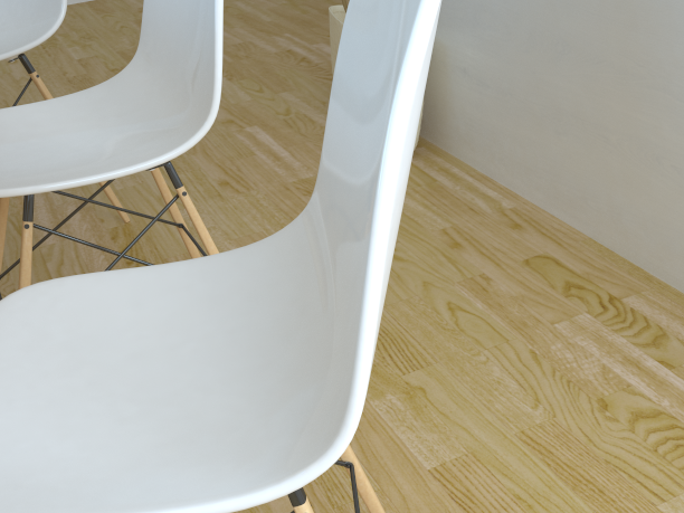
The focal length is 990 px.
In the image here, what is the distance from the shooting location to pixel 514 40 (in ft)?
6.91

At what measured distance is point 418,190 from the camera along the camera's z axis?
92.9 inches

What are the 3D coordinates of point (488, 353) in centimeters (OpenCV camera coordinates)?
(26, 17, 172)

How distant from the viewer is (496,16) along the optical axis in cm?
214

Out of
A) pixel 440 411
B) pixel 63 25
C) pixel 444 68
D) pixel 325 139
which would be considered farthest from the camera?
pixel 63 25

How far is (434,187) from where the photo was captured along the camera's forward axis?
7.76ft

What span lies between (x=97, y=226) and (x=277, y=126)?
694 mm

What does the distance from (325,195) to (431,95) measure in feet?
5.10

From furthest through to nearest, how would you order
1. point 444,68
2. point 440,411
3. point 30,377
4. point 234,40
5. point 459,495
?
point 234,40
point 444,68
point 440,411
point 459,495
point 30,377

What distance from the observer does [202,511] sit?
2.45 feet

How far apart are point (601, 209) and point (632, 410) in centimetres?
57

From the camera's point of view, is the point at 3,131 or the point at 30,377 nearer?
the point at 30,377

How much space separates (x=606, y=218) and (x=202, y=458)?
1351 millimetres

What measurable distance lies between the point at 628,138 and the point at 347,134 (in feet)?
3.34

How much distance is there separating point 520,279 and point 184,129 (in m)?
0.77

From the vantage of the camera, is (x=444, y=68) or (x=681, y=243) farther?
(x=444, y=68)

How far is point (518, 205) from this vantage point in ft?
7.32

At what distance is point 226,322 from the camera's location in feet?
3.35

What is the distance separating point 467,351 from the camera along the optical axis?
5.69 feet

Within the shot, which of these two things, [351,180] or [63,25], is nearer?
[351,180]

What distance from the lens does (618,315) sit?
1781 mm

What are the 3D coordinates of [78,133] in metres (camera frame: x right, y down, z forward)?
(-0.42, -0.20, 1.60)

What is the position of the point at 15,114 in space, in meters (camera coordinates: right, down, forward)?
(-0.54, -0.24, 1.65)
